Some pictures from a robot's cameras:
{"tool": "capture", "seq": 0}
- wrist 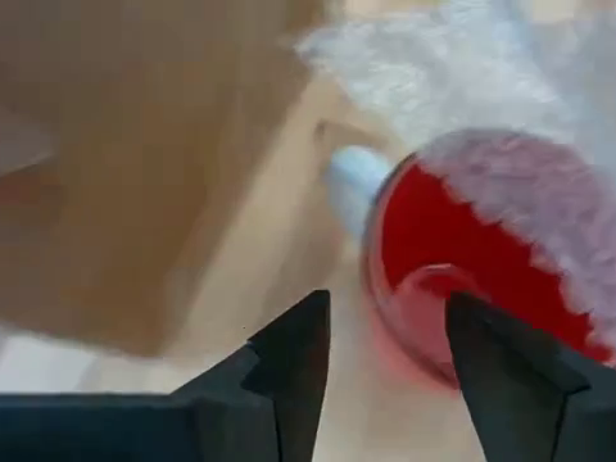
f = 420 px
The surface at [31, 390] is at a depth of 8.6 inches.
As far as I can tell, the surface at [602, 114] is 10.0 inches from the camera.
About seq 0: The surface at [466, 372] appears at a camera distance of 3.5 inches.
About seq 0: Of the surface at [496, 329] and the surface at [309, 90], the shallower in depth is the surface at [496, 329].
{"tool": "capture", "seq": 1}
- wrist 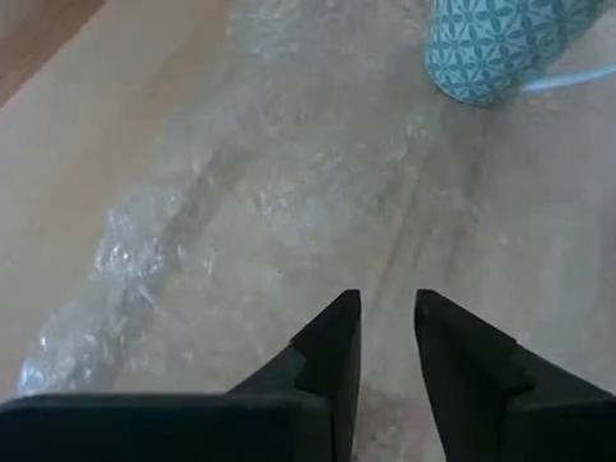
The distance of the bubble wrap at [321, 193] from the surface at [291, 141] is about 1.2 inches.
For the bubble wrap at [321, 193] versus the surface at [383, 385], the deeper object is the bubble wrap at [321, 193].
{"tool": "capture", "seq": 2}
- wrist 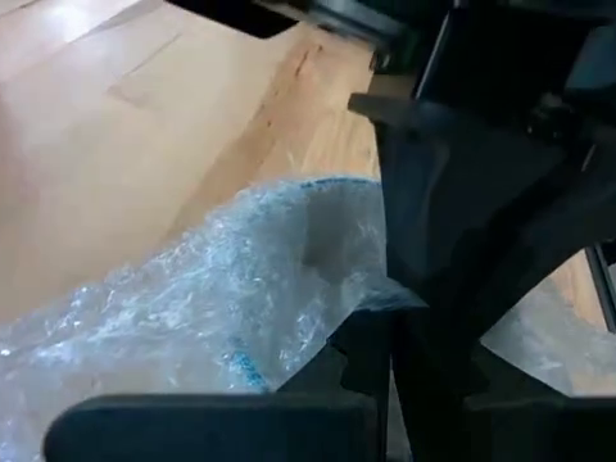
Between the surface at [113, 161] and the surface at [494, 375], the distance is 9.8 inches.
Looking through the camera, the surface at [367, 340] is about 2.9 inches away.
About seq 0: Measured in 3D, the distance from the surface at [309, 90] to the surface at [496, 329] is 9.0 inches.
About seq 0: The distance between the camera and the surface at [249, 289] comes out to 8.9 inches.
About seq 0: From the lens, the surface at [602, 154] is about 9.6 inches away.
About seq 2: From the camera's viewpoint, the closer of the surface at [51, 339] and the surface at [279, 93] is the surface at [51, 339].
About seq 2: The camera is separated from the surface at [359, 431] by 1.4 inches.
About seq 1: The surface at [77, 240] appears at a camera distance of 7.2 inches.
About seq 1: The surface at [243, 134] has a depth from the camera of 8.3 inches.
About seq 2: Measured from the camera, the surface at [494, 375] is 2.4 inches away.
